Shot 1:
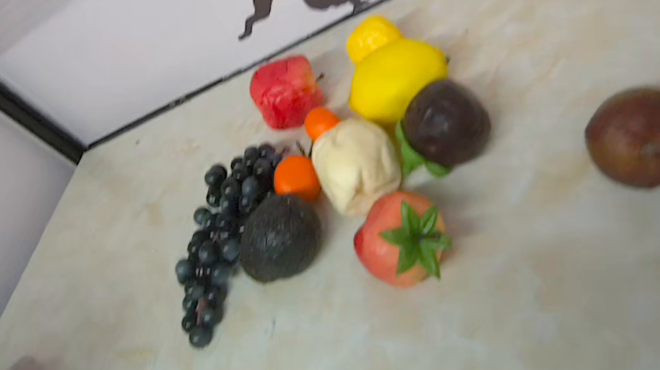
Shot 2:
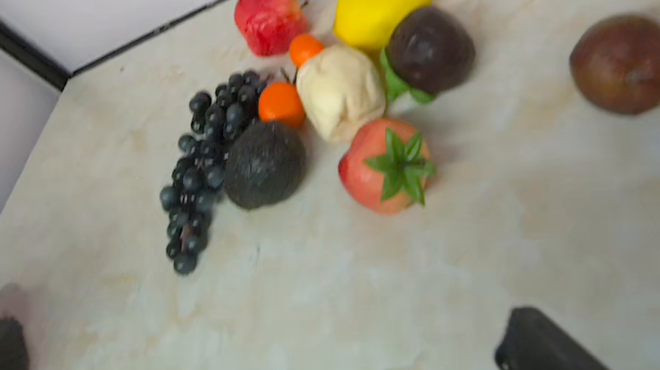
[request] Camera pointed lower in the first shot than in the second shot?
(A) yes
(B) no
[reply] B
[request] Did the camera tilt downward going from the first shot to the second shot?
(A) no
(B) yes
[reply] B
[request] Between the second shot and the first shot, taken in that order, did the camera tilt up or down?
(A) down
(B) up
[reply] B
